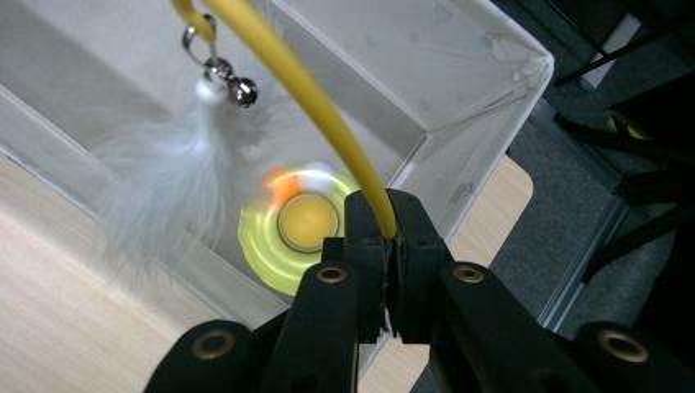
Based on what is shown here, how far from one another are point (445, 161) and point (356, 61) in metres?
0.179

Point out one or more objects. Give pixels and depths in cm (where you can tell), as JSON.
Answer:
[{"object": "box", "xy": [459, 56], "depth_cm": 31.6}, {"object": "disc", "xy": [299, 223]}, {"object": "small bell", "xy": [230, 90]}, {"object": "white feather", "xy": [168, 174]}, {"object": "yellow wand", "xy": [328, 123]}]

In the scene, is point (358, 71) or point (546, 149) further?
point (546, 149)

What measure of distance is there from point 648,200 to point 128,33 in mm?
1479

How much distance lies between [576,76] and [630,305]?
79.6cm

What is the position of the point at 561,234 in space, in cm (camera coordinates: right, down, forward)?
(72.2, 12.6, 118.5)

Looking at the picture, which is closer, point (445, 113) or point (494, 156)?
point (494, 156)

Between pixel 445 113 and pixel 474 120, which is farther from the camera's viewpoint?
pixel 445 113

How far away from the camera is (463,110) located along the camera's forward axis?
1.191ft

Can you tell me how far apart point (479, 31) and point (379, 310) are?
27.2 centimetres

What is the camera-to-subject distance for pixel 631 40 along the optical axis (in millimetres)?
1267

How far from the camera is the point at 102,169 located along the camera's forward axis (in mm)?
356

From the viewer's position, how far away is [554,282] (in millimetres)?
1164

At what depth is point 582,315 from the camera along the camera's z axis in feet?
3.807

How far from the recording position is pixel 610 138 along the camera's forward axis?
113.0 centimetres

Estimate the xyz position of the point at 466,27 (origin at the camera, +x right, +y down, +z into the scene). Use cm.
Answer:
(9.8, -13.9, 28.8)

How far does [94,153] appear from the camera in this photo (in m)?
0.362

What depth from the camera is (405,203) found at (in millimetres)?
106
